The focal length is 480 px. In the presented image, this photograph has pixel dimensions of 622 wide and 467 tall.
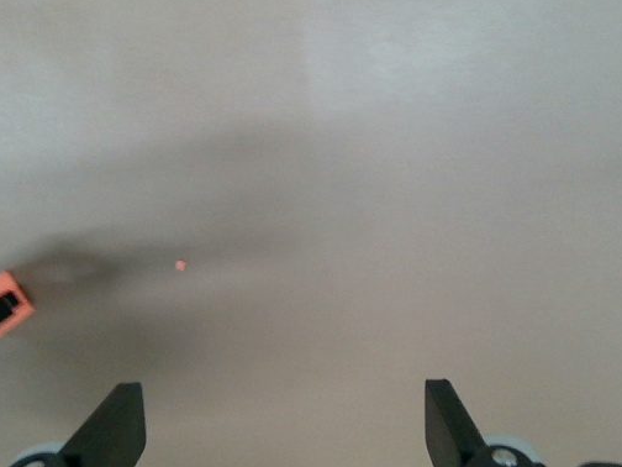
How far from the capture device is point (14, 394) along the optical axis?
0.650 meters

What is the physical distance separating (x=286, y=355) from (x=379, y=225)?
0.677 ft

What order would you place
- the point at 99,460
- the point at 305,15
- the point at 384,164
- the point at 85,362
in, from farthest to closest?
1. the point at 85,362
2. the point at 384,164
3. the point at 305,15
4. the point at 99,460

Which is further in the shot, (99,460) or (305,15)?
(305,15)

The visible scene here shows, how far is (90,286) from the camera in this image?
0.604 meters

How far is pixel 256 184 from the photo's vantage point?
561 millimetres

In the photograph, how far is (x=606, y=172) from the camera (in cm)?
54.2

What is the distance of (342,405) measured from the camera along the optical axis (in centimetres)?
63.7

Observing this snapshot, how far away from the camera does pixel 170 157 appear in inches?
21.86

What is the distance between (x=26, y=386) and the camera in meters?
0.646

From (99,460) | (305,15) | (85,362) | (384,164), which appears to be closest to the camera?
(99,460)

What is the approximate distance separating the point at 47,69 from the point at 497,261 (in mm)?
570

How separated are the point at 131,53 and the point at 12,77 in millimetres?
141

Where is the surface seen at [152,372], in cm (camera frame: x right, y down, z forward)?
(-20.8, 18.2, 63.3)

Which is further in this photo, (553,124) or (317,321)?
(317,321)

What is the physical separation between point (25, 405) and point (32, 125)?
0.379 m

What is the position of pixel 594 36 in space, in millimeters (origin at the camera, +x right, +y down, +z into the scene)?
(308, -214, 502)

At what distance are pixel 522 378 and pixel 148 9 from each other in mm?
633

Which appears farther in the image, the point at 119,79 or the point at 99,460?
the point at 119,79

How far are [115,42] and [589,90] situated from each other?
53.0 centimetres

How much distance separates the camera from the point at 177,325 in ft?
2.014

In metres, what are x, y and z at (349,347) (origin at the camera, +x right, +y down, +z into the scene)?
(0.049, 0.145, 0.613)

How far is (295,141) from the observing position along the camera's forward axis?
1.789 feet
